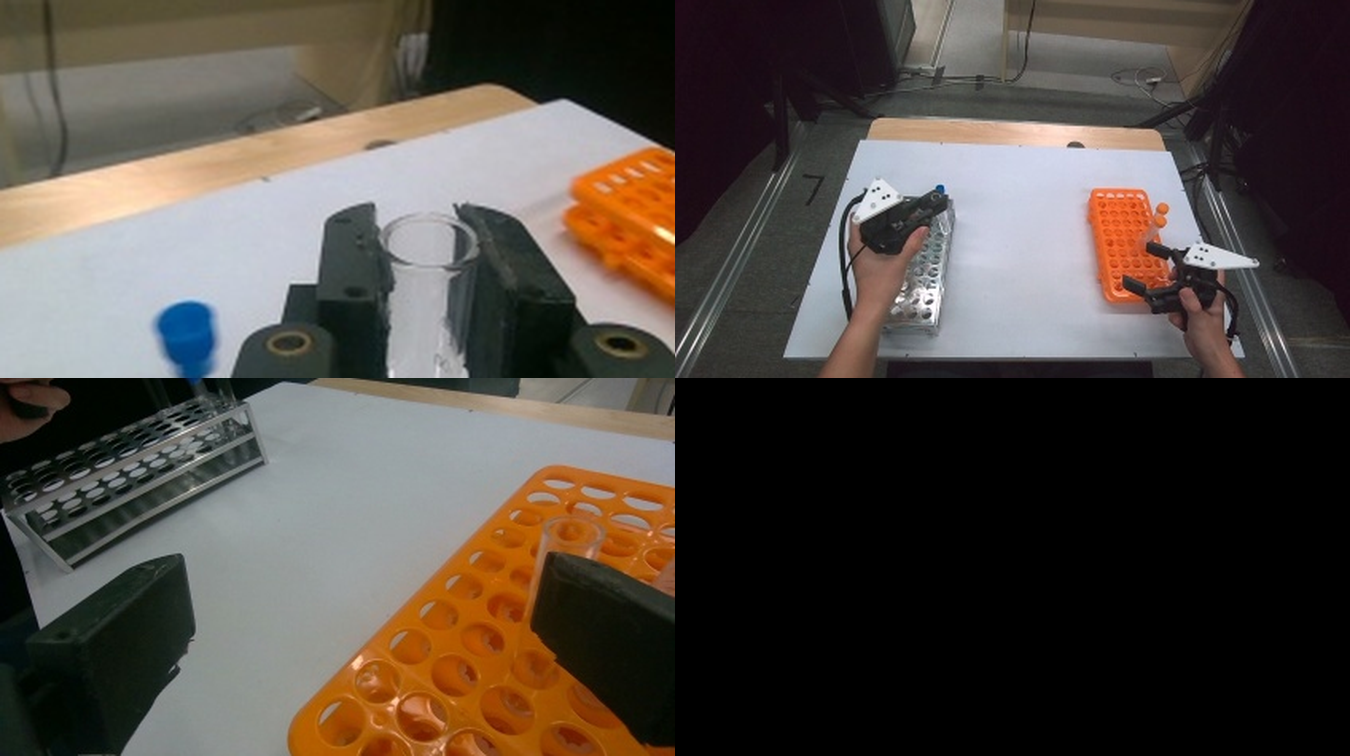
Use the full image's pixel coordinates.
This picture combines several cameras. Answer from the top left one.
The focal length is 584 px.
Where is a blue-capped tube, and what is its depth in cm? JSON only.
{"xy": [186, 336], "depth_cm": 15.7}
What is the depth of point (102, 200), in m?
0.443
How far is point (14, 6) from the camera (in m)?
1.292
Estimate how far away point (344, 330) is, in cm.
8.3
